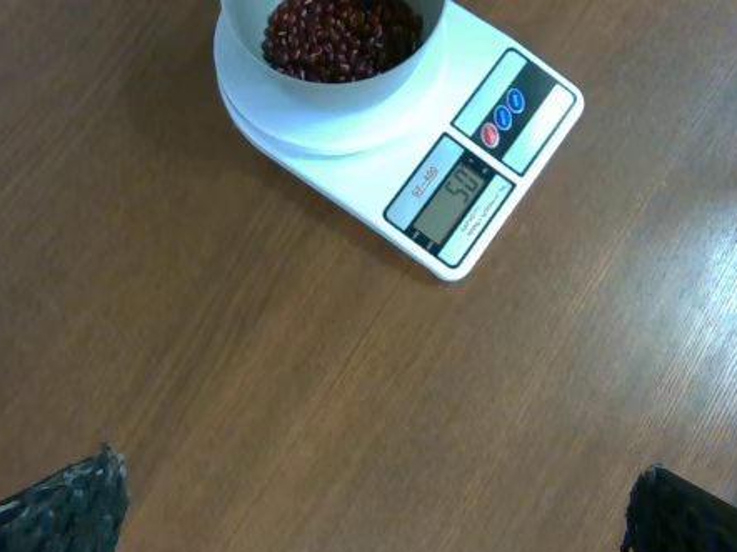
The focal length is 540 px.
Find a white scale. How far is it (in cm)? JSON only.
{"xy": [427, 160], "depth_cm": 33.0}
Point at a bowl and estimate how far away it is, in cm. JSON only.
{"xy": [360, 92], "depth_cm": 28.9}
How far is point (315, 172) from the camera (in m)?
0.326
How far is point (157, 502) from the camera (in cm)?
31.4
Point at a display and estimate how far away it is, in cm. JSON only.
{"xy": [449, 202], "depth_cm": 32.9}
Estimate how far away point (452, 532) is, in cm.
31.1
